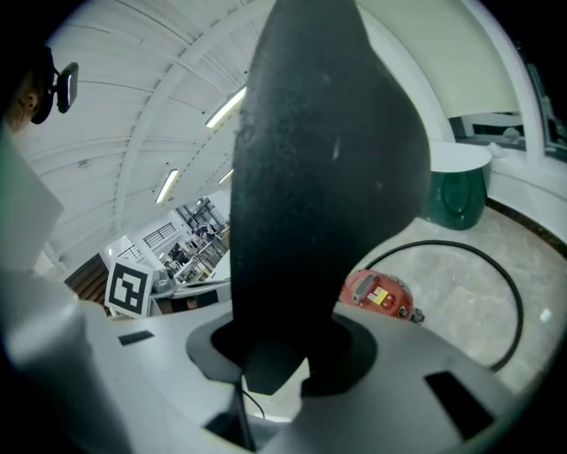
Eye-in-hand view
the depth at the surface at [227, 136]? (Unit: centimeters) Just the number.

303

